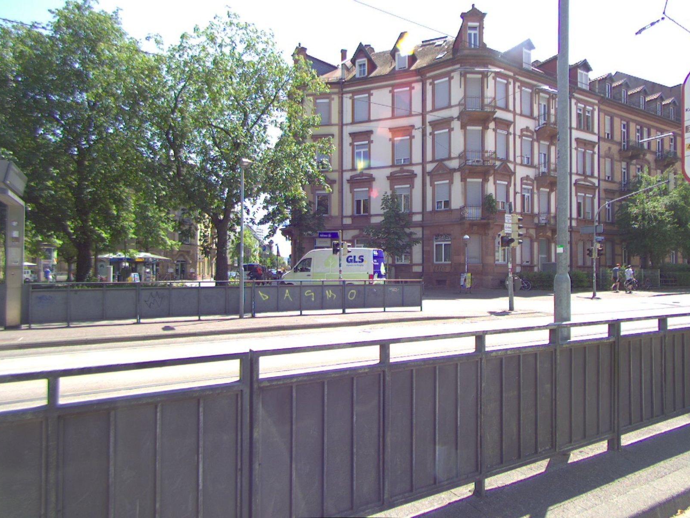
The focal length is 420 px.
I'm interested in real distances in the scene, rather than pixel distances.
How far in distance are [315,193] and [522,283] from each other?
17.3 meters

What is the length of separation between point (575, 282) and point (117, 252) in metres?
37.0

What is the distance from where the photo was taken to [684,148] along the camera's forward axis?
4.88 m

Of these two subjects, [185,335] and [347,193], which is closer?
[185,335]

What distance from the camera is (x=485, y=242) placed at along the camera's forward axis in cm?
3014

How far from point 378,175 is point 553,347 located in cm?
2675

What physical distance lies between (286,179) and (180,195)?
15.3ft

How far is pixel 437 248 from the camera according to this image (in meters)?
31.6

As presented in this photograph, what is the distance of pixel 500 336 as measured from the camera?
888cm

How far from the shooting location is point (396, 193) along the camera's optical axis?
33391 mm

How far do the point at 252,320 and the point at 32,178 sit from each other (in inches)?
448

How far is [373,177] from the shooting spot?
33370mm

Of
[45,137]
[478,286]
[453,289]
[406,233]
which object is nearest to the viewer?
[45,137]

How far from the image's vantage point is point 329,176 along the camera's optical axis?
113 feet

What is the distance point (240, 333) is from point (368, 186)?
25.5 metres

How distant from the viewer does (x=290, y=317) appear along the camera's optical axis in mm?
10798

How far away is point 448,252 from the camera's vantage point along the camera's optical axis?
30340 millimetres

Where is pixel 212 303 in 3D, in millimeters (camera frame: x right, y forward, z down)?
(-3517, 11313, 1129)

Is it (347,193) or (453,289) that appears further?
(347,193)

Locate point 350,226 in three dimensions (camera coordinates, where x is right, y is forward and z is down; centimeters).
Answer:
(49, 3411, -248)

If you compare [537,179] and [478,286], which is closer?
[478,286]

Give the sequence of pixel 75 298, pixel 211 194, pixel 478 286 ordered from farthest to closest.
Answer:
pixel 478 286 → pixel 211 194 → pixel 75 298

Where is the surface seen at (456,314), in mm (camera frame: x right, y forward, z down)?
(3398, 12843, 1602)
